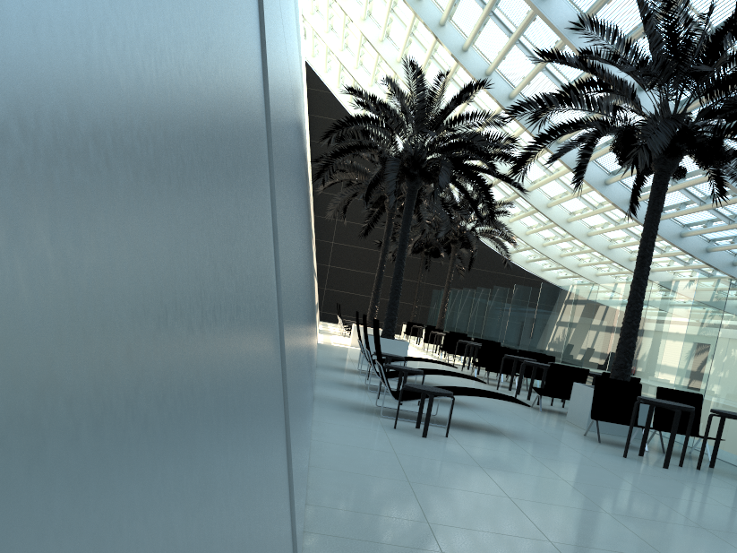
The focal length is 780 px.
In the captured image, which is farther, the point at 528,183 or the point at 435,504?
the point at 528,183

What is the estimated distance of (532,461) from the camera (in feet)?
26.3

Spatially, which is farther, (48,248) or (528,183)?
(528,183)

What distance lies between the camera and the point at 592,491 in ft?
22.6

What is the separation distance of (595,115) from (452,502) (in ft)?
56.5

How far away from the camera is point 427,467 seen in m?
6.70

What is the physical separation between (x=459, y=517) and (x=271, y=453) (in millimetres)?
2943

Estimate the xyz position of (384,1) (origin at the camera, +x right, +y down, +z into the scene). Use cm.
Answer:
(53, -876, 2723)

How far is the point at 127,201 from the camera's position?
828 mm

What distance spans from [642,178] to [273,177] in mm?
11954

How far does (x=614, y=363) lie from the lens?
487 inches

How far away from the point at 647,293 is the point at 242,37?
13.5m

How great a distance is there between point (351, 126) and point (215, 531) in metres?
16.9

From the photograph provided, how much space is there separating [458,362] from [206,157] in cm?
2394

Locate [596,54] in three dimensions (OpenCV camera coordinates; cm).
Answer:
(379, -361, 1375)

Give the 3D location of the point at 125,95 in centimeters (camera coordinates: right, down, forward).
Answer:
(-25, -19, 86)

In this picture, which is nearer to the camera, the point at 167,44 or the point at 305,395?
the point at 167,44

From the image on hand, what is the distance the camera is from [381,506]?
506 centimetres

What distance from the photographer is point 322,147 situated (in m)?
42.6

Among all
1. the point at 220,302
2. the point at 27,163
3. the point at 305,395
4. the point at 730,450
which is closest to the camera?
the point at 27,163

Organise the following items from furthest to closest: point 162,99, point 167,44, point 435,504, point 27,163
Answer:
point 435,504
point 167,44
point 162,99
point 27,163

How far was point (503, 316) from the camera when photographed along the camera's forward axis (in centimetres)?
2602

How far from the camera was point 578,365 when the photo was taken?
57.6 ft
